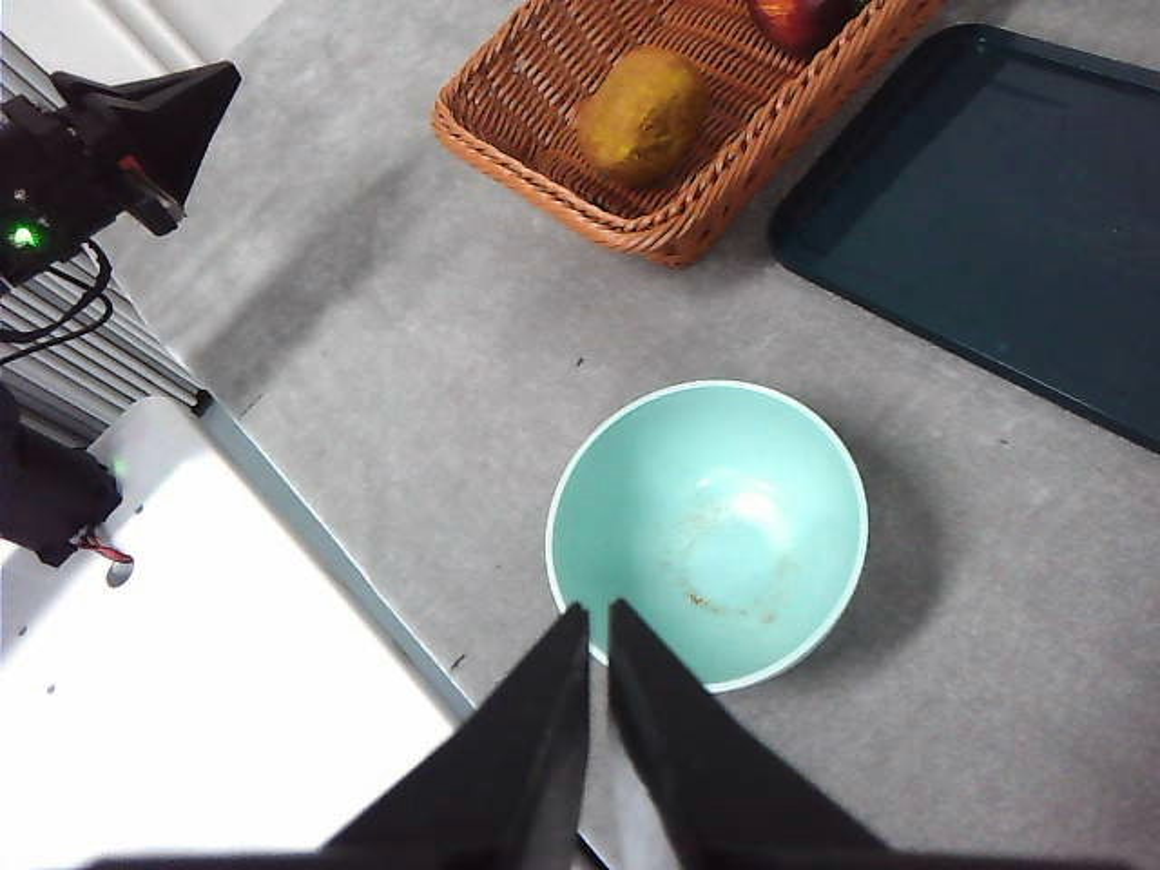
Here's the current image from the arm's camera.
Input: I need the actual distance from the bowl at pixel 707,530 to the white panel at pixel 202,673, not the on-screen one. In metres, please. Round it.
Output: roughly 0.27m
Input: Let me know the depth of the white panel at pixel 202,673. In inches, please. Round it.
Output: roughly 16in
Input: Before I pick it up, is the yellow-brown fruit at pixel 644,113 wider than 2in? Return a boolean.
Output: true
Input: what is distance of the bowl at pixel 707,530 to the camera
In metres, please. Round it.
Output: roughly 0.35m
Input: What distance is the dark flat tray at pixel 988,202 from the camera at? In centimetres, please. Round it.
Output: roughly 37cm
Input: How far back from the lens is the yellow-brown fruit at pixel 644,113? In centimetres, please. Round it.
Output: roughly 40cm
